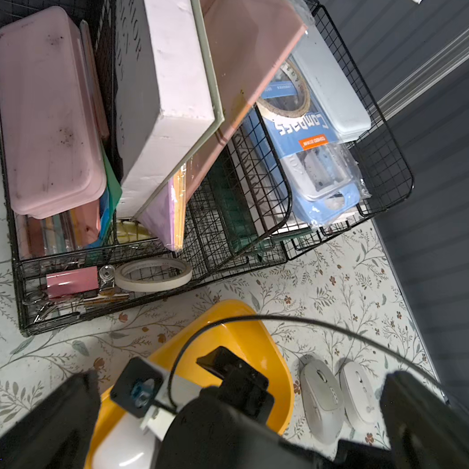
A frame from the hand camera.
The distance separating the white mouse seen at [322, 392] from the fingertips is 42 cm.
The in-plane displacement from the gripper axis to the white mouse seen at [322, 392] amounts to 13 cm right and 33 cm down.
